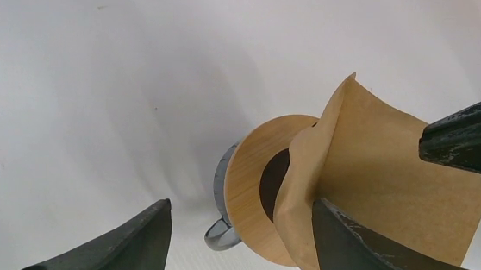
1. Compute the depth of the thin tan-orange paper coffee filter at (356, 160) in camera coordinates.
6.7 in
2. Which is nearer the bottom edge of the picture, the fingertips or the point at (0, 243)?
the point at (0, 243)
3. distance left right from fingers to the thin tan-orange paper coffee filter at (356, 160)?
right by 2.3 in
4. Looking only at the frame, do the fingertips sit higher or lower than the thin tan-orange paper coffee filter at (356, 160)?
lower
